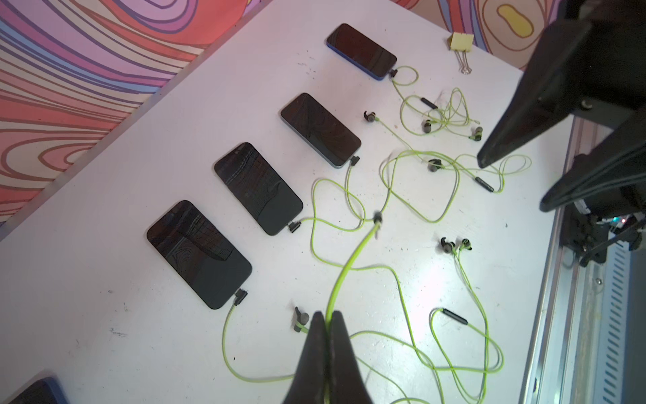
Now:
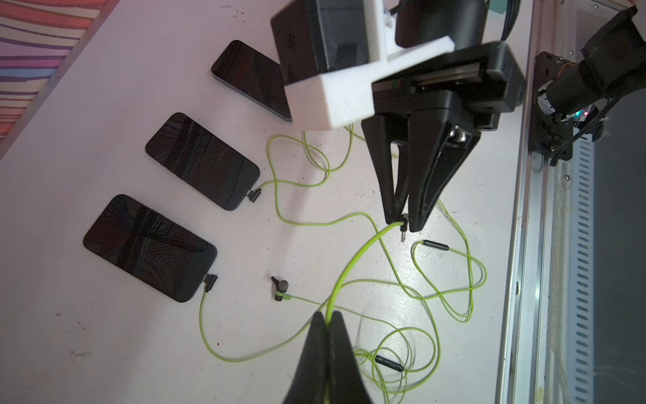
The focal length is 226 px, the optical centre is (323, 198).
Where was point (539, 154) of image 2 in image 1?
[570, 250]
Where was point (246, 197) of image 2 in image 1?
[287, 227]
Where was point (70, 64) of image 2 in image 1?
[173, 87]
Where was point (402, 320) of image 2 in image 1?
[411, 385]
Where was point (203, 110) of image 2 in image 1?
[266, 144]
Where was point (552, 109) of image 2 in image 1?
[588, 210]
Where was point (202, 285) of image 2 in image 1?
[233, 297]
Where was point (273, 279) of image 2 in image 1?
[296, 309]
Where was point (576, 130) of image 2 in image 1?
[612, 235]
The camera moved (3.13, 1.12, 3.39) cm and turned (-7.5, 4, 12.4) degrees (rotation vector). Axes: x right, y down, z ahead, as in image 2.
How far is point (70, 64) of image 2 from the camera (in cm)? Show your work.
Match in image 1: (173, 87)
Lens distortion: small, but non-square pixels can throw off triangulation
Depth by eye ≈ 33.6 cm
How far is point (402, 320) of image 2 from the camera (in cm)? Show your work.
Match in image 1: (411, 385)
Lens distortion: small, but non-square pixels can throw off triangulation
Depth by eye ≈ 29.6 cm
